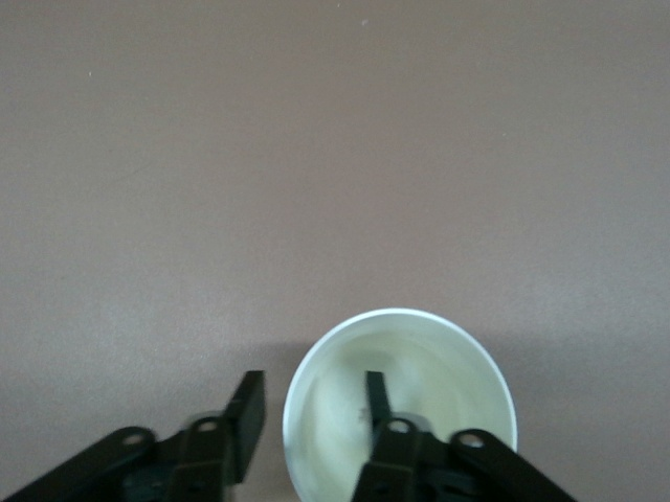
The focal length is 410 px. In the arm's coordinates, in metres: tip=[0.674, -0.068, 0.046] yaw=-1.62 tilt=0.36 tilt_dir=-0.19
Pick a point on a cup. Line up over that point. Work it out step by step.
Cup: pixel (445, 381)
Going straight down, the gripper lands at: (313, 406)
Gap right in the picture ≈ 0.057 m
Gap up in the picture ≈ 0.009 m
Picture right, in the arm's axes = (cos(yaw), sin(yaw)) = (cos(-1.62), sin(-1.62)) = (-0.049, -0.999)
Picture up, in the arm's axes = (-sin(yaw), cos(yaw)) = (0.999, -0.049)
Move = gap right × picture right + gap up × picture up = 0.057 × (-0.049, -0.999) + 0.009 × (0.999, -0.049) = (0.006, -0.057) m
Goal = tip + move = (0.674, -0.068) + (0.006, -0.057) = (0.680, -0.125) m
Length of the move = √(0.006² + (-0.057)²) = 0.057 m
Lined up before the move (within 0.02 m)? 0.057 ≥ 0.02, so no
